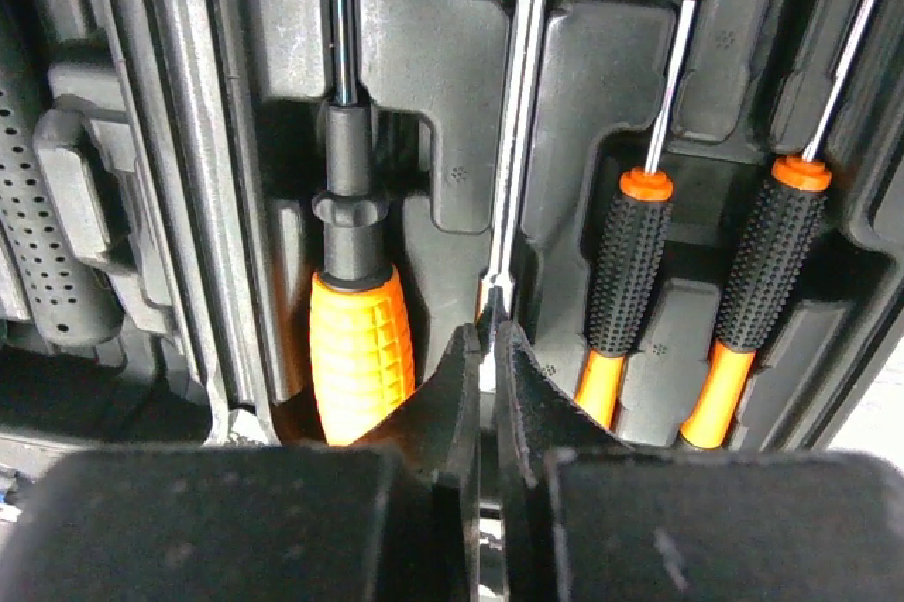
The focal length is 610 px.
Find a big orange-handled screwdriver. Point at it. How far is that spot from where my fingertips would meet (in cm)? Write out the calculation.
Where the fingertips would meet: pixel (491, 336), depth ≈ 14.9 cm
Big orange-handled screwdriver: pixel (787, 210), depth ≈ 12.2 cm
Forward = object depth - fingertip depth = 12.2 - 14.9 = -2.7 cm
Right of the fingertips ≈ 6.0 cm
Down from the fingertips ≈ -2.8 cm
Straight-line distance = √(forward² + right² + down²) = √((-2.7)² + 6.0² + (-2.8)²) = 7.2 cm
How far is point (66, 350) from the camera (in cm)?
20.1
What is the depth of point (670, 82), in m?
0.114
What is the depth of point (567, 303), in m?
0.143
